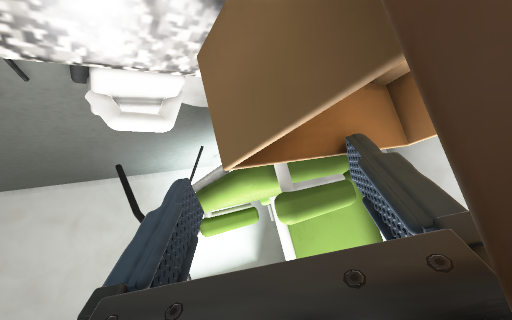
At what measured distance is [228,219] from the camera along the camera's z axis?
73.84 inches

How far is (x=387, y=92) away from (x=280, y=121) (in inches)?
6.50

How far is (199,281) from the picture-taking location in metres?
0.067

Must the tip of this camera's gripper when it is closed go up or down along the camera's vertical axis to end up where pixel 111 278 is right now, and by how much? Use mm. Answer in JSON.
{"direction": "down", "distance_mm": 33}

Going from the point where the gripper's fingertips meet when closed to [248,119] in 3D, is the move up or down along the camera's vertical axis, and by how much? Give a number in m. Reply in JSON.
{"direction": "up", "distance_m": 0.024}

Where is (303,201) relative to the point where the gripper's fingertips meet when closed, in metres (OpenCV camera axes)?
(0.193, 0.166, 0.912)

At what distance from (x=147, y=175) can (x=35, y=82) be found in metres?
2.749

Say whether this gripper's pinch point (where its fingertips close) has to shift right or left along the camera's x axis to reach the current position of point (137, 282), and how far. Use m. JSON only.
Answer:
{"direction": "left", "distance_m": 0.049}

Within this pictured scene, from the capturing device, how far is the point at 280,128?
0.071 meters

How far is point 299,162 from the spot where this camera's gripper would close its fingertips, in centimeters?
113.9

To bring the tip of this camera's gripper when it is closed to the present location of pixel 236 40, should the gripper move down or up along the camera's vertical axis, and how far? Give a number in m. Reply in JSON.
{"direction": "up", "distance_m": 0.051}

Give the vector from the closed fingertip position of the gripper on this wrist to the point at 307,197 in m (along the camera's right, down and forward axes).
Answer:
(0.214, 0.151, 0.931)

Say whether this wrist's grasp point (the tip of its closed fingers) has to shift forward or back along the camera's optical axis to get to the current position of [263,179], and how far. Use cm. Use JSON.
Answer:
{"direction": "forward", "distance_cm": 97.0}

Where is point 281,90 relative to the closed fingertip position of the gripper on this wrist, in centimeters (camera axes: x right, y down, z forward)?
(-0.1, -3.0, -8.4)

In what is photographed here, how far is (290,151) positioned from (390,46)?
8.0 cm

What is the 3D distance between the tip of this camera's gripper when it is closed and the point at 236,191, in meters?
1.043

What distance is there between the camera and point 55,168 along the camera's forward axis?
9.178 ft

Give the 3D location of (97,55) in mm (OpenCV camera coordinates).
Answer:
(-77, -51, 122)

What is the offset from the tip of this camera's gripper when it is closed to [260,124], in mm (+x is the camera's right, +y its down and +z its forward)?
(-7, -22, -74)

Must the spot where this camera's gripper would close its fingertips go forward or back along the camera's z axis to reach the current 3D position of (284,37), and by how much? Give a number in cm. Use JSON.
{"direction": "back", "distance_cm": 8.7}
